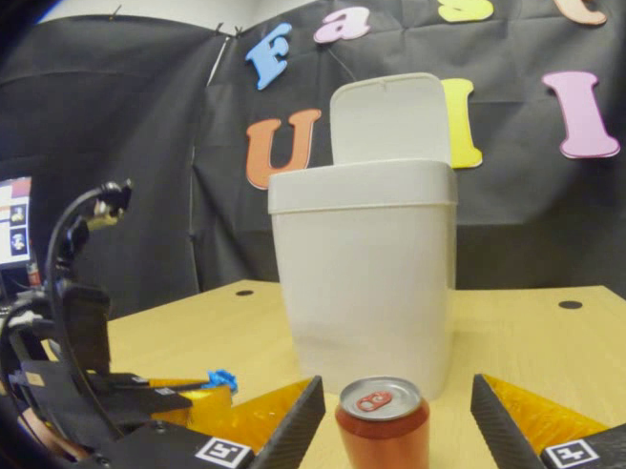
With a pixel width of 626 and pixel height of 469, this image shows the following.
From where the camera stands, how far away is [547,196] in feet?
1.891

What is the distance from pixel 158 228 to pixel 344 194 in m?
1.033

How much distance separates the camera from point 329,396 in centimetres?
31.7

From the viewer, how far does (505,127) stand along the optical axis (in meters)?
0.633

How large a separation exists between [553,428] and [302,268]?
10.68 inches

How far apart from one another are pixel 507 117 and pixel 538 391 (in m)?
0.741

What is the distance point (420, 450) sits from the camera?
141mm

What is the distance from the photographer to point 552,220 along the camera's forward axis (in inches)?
22.49

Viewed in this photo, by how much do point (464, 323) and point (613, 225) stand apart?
49.8cm

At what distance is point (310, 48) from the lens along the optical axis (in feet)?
3.242

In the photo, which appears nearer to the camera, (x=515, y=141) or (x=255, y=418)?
(x=255, y=418)

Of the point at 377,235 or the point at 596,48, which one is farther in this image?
the point at 596,48

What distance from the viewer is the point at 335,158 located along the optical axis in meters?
0.512

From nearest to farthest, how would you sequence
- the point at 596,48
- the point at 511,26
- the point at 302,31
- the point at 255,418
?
1. the point at 255,418
2. the point at 596,48
3. the point at 511,26
4. the point at 302,31

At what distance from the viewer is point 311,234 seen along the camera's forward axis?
30.2 cm

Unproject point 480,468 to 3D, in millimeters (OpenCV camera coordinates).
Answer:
(118, 226, 152)

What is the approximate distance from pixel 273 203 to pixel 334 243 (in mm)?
87

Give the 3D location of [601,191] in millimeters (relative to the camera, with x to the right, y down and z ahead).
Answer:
(678, -136, 479)

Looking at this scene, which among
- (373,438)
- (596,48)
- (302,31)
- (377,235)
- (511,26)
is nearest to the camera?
(373,438)

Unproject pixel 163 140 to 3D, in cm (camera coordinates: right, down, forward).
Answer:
(-66.0, -43.4, 111.8)

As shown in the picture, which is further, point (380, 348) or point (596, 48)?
point (596, 48)

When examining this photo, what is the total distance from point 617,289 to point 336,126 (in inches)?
31.40

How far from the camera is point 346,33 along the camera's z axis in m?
0.899
